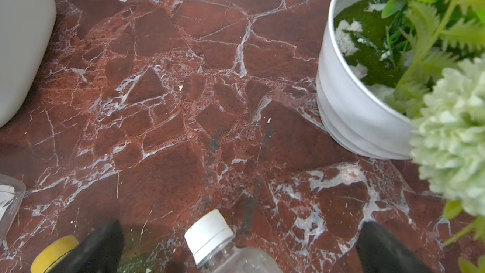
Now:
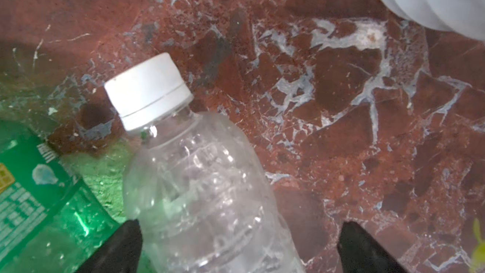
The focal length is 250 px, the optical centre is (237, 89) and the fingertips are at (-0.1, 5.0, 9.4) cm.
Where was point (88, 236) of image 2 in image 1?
out of view
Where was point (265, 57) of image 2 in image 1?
[281, 204]
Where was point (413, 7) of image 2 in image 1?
[371, 148]
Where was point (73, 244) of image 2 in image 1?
out of view
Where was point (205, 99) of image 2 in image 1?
[246, 244]
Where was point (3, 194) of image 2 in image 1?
out of view
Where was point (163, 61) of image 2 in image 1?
[215, 213]
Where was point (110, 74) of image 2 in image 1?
[184, 234]
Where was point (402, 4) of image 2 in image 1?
[364, 148]
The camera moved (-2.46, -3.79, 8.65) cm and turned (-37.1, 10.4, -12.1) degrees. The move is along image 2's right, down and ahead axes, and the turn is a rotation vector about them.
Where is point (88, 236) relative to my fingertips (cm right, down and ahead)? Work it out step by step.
Same point in image 1: out of view, so can't triangulate
Depth ≈ 11.5 cm
Right of the camera ≈ -6.8 cm
Down from the camera ≈ 6.3 cm
Offset = (right, down, depth) - fingertips = (-6.8, 6.3, 11.5) - (-0.1, 5.0, 9.4) = (-6.7, 1.3, 2.1) cm
Between the fingers? no
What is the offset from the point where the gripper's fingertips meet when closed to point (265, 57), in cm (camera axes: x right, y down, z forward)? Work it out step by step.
Same point in image 1: (281, 204)
Lens distortion: small, but non-square pixels can throw off triangulation
Depth ≈ 14.9 cm
Right of the camera = (x - centre x) × depth / focal length = (265 - 237) × 14.9 / 250 = 1.7 cm
Down from the camera = (y - centre y) × depth / focal length = (57 - 89) × 14.9 / 250 = -1.9 cm
Offset = (right, down, depth) - fingertips = (1.7, -1.9, 14.9) - (-0.1, 5.0, 9.4) = (1.8, -6.9, 5.5) cm
Between the fingers? no
